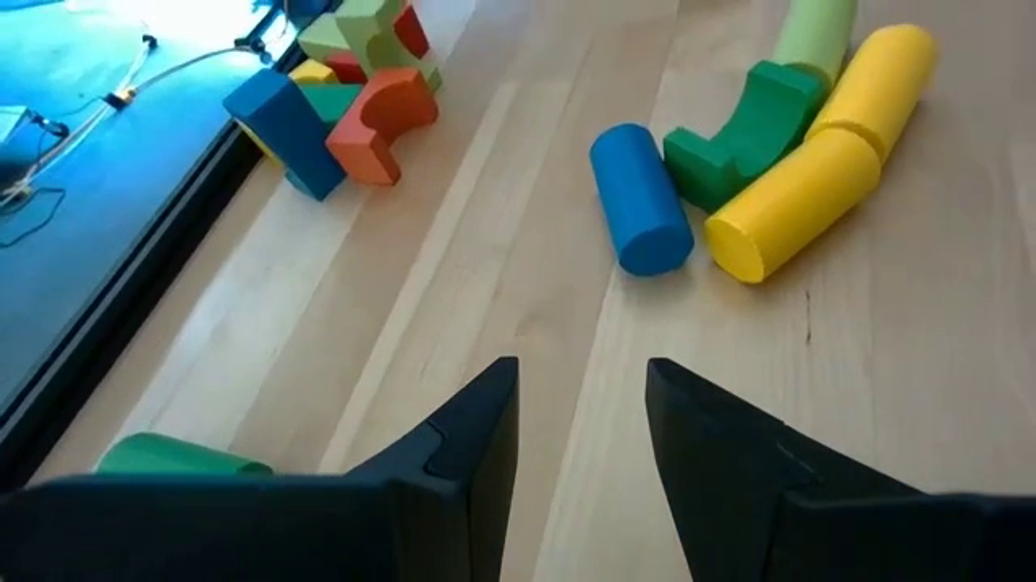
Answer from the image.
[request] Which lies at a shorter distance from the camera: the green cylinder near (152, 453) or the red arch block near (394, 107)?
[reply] the green cylinder
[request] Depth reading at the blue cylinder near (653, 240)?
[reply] ~194 mm
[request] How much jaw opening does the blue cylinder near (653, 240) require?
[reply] ~28 mm
